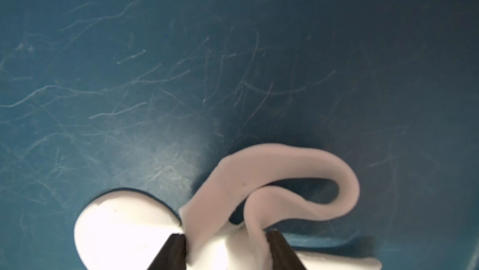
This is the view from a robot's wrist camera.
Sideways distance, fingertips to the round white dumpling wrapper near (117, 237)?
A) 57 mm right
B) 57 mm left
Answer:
B
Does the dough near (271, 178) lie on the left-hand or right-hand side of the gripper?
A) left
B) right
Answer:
B
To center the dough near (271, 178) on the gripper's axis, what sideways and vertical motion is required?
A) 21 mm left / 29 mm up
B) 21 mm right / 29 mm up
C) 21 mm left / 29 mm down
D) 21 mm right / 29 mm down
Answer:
B
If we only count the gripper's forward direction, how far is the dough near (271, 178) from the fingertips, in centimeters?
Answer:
1.1 cm.
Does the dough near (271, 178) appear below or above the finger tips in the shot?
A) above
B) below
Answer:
A
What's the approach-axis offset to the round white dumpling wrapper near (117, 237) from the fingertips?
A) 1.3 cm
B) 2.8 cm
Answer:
A
